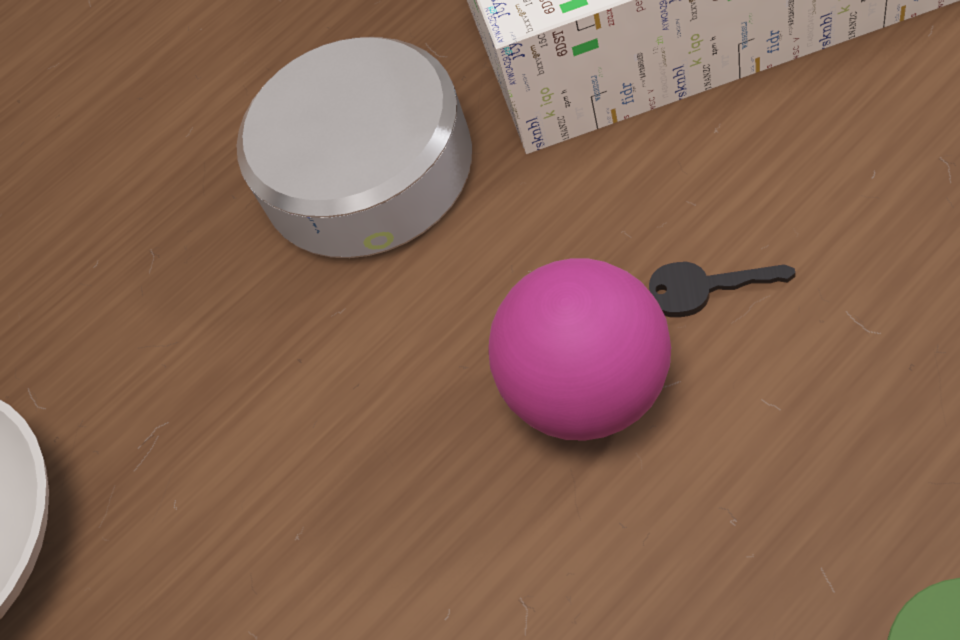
proximity winner the ball at (579, 349) vs the can at (356, 147): ball
3D dist the key at (697, 286) to the spot at pixel (350, 226) (metres): 0.124
camera range to the key at (697, 286) (metres): 0.394
